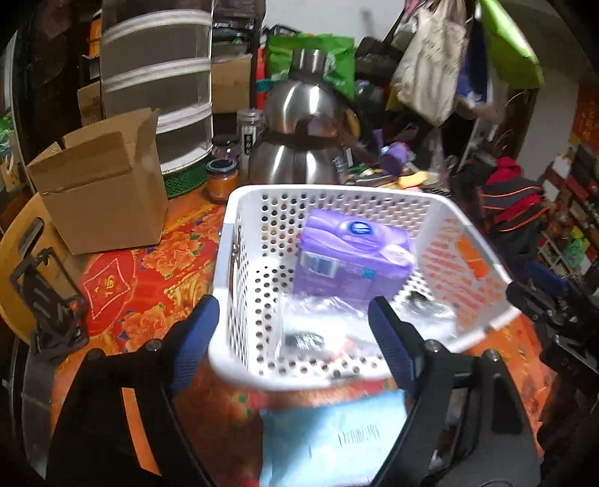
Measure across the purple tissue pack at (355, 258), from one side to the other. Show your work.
Physical span: about 9.4 cm
Opposite edges: (345, 302), (364, 219)
Span in pixels = sqrt((364 - 345)^2 + (302 - 219)^2) = 85 px
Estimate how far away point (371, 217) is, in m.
0.301
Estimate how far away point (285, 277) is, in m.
0.303
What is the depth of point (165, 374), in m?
0.060
